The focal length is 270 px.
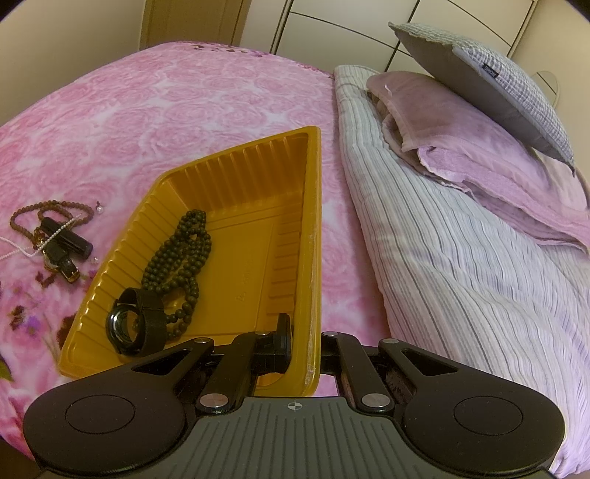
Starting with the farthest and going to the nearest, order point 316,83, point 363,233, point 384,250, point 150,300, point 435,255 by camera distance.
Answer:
1. point 316,83
2. point 363,233
3. point 384,250
4. point 435,255
5. point 150,300

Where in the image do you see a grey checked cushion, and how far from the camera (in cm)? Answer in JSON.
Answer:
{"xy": [490, 81], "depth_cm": 28.7}

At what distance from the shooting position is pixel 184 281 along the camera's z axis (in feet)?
0.827

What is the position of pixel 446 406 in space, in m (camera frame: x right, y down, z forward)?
(0.035, 0.035, 0.049)

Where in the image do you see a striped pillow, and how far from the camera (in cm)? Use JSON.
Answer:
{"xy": [443, 240], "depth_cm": 27.9}

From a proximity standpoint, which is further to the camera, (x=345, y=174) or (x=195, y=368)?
(x=345, y=174)

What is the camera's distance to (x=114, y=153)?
0.378 m

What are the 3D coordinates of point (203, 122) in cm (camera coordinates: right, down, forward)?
(-19.2, -27.9, 51.3)

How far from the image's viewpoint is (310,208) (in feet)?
0.538

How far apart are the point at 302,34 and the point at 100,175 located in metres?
2.061

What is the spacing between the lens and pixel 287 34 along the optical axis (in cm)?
163.0

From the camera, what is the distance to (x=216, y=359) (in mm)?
84

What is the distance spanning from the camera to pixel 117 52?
4.593 ft

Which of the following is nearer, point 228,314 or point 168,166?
point 228,314

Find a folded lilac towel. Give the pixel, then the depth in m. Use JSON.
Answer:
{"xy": [479, 155], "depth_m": 0.353}

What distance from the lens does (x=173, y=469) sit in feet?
0.111

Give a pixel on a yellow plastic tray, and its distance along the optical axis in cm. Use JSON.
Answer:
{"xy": [310, 206], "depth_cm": 16.6}

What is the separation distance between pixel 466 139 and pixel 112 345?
0.526 m

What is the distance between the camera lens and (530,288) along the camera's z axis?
10.24 inches

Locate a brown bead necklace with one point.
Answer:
(52, 205)

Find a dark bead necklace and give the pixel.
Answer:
(180, 254)

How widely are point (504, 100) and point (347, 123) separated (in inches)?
13.26

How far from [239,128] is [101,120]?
0.311 meters
